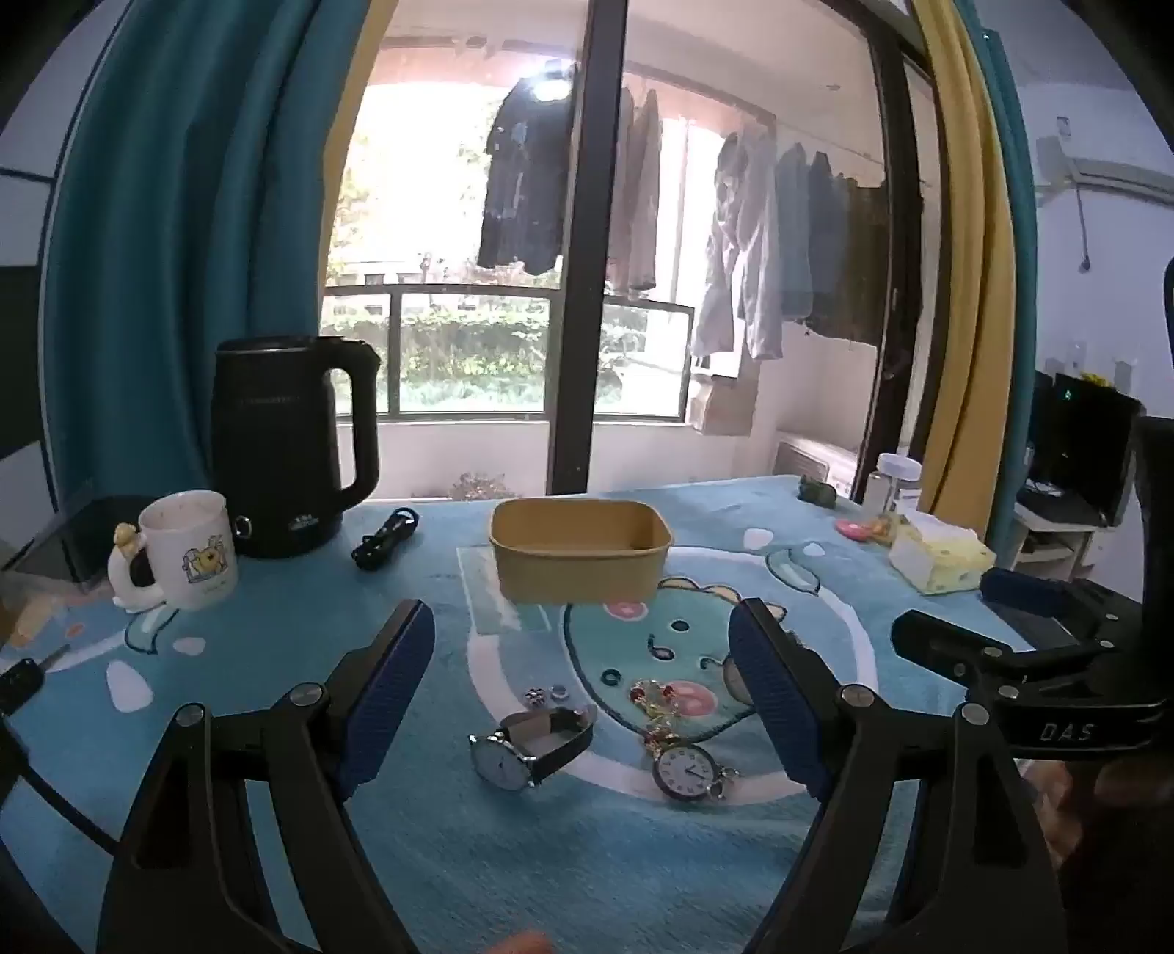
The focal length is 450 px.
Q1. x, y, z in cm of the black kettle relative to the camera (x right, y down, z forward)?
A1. (-29.9, -3.4, 36.9)

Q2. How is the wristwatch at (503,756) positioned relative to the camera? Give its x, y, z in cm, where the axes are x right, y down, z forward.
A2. (-4.1, 14.6, 20.5)

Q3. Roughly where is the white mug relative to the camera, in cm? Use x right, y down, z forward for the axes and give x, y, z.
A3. (-32.8, 4.4, 28.8)

